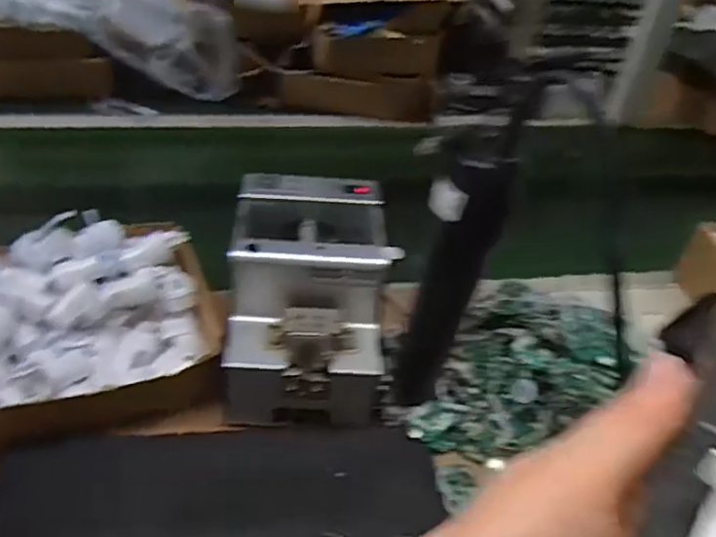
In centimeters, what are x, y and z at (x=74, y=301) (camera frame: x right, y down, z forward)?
(-24.7, 2.9, 49.9)

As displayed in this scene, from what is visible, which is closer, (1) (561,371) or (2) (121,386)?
(2) (121,386)

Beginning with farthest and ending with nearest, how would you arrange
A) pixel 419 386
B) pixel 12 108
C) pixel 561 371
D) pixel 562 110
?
pixel 562 110
pixel 12 108
pixel 561 371
pixel 419 386

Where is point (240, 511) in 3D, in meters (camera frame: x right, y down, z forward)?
(-0.099, 0.202, 0.491)

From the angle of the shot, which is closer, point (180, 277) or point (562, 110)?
point (180, 277)

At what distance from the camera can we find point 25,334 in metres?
0.49

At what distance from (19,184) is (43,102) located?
6.31 inches

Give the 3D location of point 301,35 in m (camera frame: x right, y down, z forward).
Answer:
(-0.101, -0.404, 1.041)

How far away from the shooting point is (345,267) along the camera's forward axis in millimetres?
463

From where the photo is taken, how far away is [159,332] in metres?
0.54

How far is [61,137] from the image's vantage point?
996 millimetres

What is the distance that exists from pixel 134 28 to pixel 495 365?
0.74 metres

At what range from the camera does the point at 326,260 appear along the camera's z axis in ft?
1.51

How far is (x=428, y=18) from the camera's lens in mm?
1044

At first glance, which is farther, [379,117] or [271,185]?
[379,117]

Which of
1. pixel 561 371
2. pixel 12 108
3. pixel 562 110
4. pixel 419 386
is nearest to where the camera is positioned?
pixel 419 386

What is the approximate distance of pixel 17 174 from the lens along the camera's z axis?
1.02 meters

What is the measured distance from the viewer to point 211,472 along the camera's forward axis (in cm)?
48.9

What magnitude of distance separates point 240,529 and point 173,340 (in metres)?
0.17

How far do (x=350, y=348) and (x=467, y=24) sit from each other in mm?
930

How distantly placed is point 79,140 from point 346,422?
0.79m

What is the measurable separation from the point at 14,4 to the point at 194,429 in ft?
2.66

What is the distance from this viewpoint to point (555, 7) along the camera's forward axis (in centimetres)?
110.8
